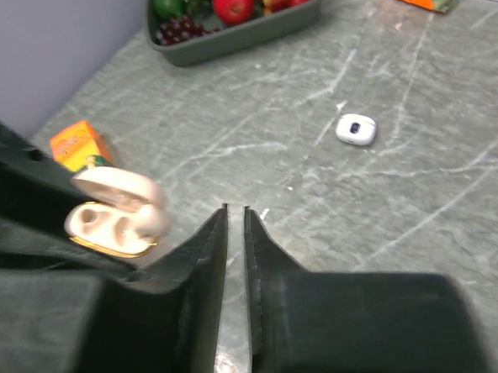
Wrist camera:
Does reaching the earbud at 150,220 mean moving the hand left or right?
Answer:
left
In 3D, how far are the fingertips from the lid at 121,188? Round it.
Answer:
6cm
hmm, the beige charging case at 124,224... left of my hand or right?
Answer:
left
